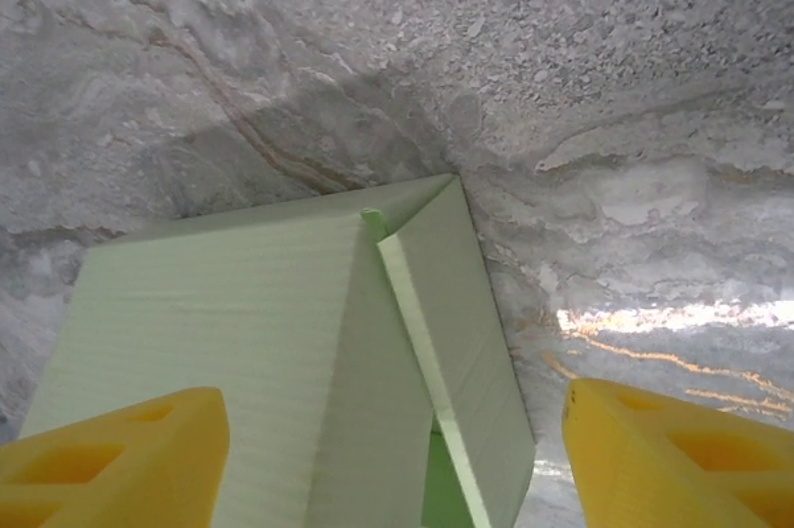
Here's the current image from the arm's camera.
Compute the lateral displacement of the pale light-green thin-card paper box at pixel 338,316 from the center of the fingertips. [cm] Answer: It comes to 1.2 centimeters left.
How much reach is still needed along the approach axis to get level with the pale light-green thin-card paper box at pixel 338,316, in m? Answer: The pale light-green thin-card paper box at pixel 338,316: 0.022 meters.
